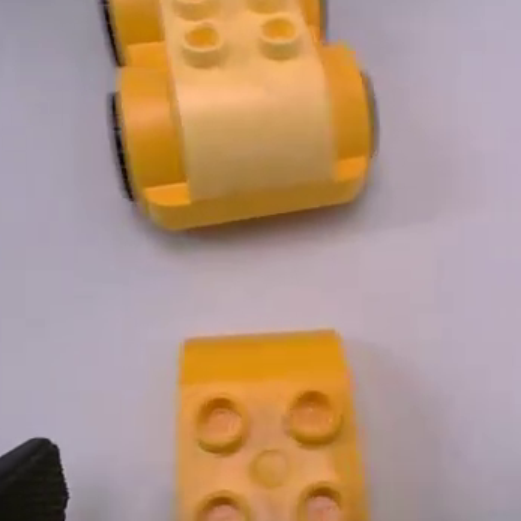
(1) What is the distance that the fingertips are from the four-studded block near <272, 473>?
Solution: 8 mm.
